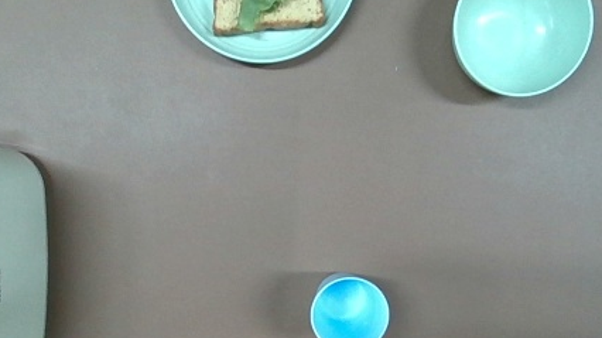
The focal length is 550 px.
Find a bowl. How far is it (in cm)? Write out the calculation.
Position in the image: (523, 19)
Edges: (454, 24), (592, 24)
Size in pixels = 592 - 454 = 138 px
Real size: about 13.2 cm
Distance = focal length * real size / size in pixels = 550 * 13.2 / 138 = 52.6 cm
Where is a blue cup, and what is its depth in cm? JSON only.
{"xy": [351, 309], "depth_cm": 60.5}
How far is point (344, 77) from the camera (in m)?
0.590
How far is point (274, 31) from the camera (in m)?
0.574
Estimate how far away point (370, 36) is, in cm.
58.4
